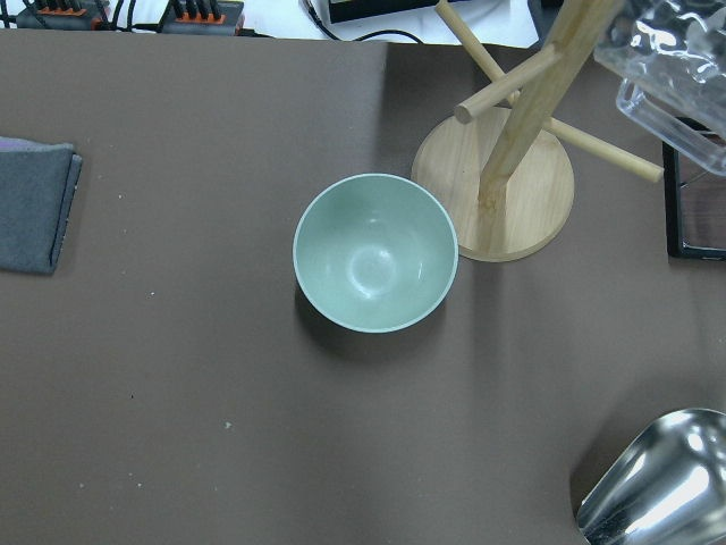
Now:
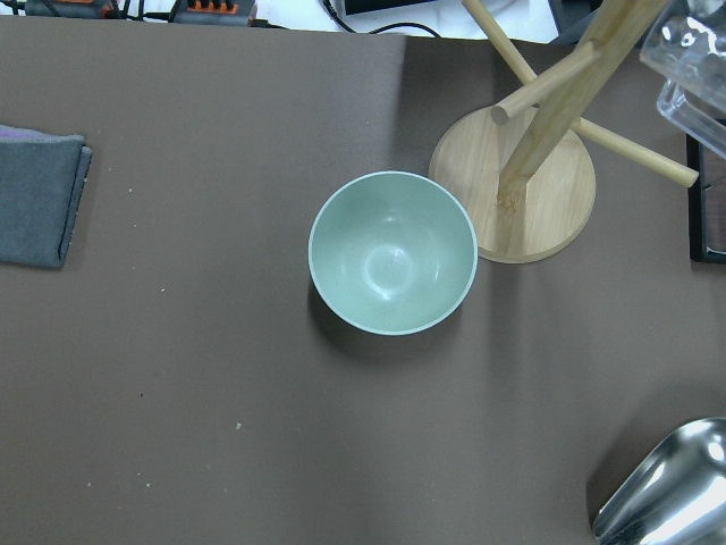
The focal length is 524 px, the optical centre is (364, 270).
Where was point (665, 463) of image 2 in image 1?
[646, 454]
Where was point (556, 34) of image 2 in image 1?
[536, 39]
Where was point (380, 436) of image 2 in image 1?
[367, 433]
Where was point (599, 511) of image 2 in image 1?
[581, 502]
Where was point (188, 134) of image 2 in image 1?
[176, 141]
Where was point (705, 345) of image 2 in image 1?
[683, 338]
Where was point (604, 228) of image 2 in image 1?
[583, 226]
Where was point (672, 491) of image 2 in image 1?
[653, 481]
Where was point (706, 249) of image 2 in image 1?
[682, 244]
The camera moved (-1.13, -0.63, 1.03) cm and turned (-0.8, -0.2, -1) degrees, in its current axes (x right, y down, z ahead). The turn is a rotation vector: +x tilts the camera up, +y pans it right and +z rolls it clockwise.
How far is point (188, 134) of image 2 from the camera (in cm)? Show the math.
Same point in image 1: (176, 141)
Lens distortion: small
With the camera's turn undone = (176, 141) rotated by (0.8, 0.2, 1) degrees = (180, 130)
Disparity in x = 180 - 188 = -8 px, too small to triangulate
Depth ≈ 50.0 cm
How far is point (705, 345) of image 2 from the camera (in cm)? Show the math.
Same point in image 1: (683, 338)
Lens distortion: small
With the camera's turn undone = (683, 338) rotated by (0.8, 0.2, 1) degrees = (684, 336)
Disparity in x = 684 - 705 = -21 px
Pixels from centre = 684 - 364 = 320 px
Depth = (focal length · move right - pixels from centre · move ahead) / disparity = (524 · (-1.13) - 320 · 1.03) / (-21) = (-592.12 - 329.6) / (-21) = -921.72 / (-21) = 43.9 cm
